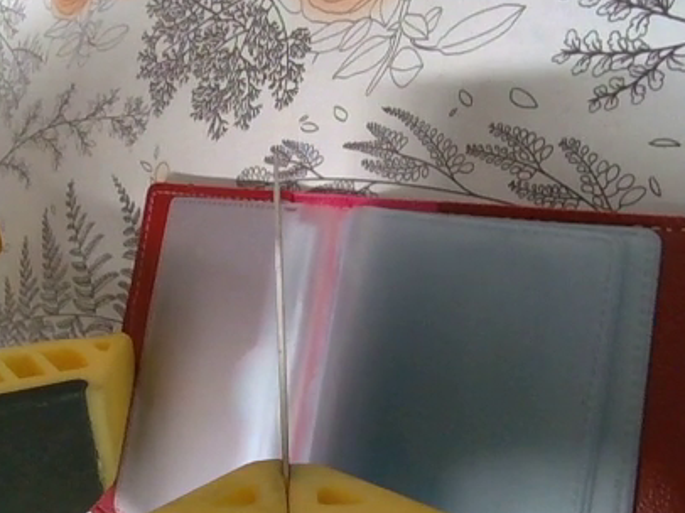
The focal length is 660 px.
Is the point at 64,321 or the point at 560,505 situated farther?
the point at 64,321

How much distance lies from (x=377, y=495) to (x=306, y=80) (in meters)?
0.124

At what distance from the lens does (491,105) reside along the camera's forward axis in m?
0.145

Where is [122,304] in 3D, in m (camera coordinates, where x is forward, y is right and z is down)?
(0.216, -0.074, 0.016)

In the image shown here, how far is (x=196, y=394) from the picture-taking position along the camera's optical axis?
0.582 ft

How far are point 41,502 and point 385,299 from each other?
3.71 inches

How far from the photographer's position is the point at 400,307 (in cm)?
14.5

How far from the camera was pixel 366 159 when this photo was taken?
0.162m

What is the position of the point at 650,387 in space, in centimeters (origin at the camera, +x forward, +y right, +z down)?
(11.6, 5.2, 2.2)

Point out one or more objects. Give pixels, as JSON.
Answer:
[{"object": "credit card", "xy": [280, 329]}]

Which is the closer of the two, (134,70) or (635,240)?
(635,240)

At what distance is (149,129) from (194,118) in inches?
0.92

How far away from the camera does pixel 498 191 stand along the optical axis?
141 millimetres

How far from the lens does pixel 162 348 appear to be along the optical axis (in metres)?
0.188

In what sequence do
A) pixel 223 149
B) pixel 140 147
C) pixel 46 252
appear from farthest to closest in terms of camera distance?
pixel 46 252 → pixel 140 147 → pixel 223 149

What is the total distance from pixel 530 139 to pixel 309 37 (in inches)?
2.81

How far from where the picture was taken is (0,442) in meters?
0.136

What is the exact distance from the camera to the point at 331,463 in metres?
0.150
